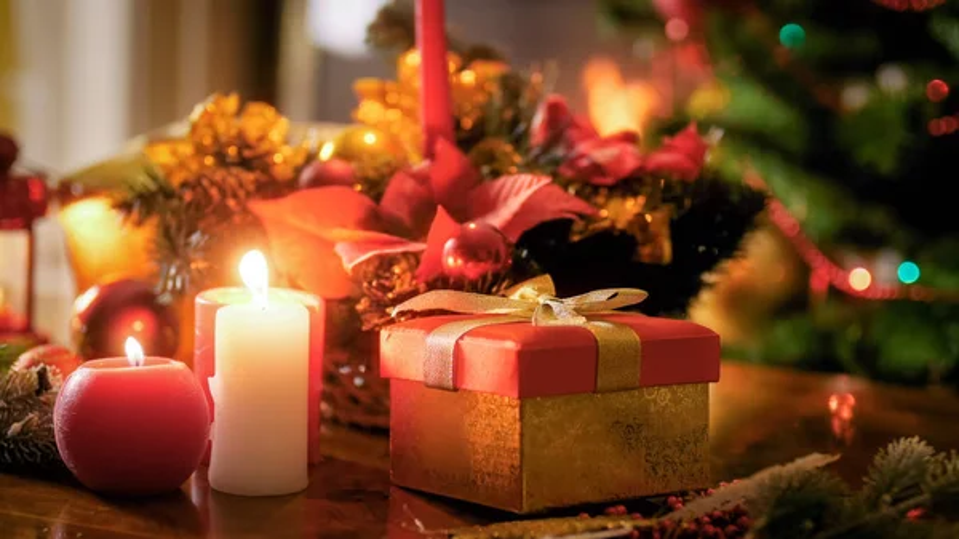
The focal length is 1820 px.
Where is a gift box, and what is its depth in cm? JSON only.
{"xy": [547, 402], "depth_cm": 91.7}
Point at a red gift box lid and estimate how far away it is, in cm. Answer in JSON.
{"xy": [550, 355], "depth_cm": 90.7}
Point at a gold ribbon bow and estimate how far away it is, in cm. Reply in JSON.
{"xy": [537, 314], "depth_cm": 95.1}
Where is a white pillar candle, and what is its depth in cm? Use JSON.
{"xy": [261, 392], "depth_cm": 96.5}
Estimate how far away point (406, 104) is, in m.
1.252
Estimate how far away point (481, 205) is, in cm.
106.8
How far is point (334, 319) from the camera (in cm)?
110.8
